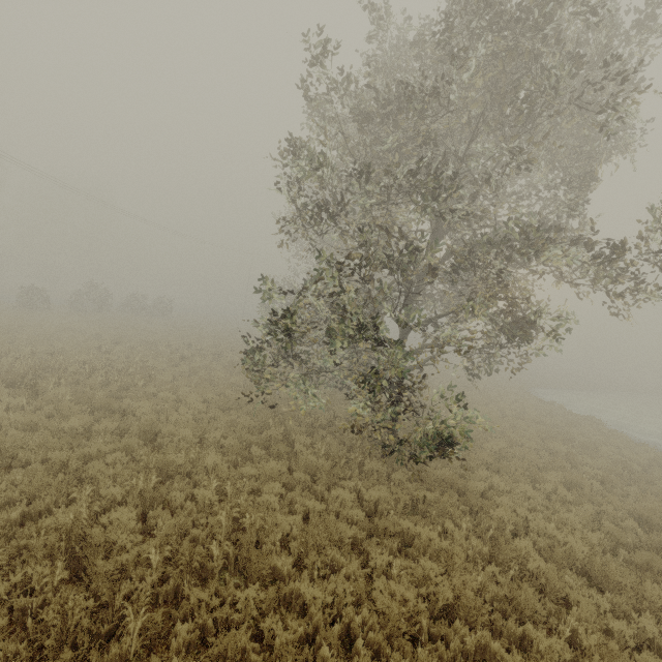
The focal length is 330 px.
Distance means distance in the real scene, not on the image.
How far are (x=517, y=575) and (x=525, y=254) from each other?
262 inches

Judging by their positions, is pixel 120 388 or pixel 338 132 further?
pixel 120 388

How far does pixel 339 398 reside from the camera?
17.8 m

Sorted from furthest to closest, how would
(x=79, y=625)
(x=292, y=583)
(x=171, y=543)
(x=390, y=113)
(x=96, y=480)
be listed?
(x=390, y=113) → (x=96, y=480) → (x=171, y=543) → (x=292, y=583) → (x=79, y=625)

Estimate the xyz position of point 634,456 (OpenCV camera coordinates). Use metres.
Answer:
(13.59, 5.62, 14.81)

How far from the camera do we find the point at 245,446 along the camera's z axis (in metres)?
10.4

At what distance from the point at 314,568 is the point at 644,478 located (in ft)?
49.8

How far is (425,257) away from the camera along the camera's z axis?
806 cm

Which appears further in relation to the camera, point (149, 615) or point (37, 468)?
point (37, 468)

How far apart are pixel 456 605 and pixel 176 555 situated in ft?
15.7

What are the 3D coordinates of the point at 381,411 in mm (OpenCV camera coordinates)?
(1218, 1947, 8039)

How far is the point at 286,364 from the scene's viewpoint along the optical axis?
416 inches

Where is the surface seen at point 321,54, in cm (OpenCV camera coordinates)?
(-21, -582, 696)

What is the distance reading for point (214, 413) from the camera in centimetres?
1228

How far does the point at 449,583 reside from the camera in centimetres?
586

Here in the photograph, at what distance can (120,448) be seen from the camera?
848 cm

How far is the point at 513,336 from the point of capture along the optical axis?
915cm

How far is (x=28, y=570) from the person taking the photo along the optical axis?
15.3ft

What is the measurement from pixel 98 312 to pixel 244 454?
108 feet

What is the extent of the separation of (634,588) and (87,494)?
35.3 feet

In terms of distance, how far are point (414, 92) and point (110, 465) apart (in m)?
10.4

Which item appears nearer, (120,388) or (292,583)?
(292,583)

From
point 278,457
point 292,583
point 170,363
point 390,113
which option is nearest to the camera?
point 292,583
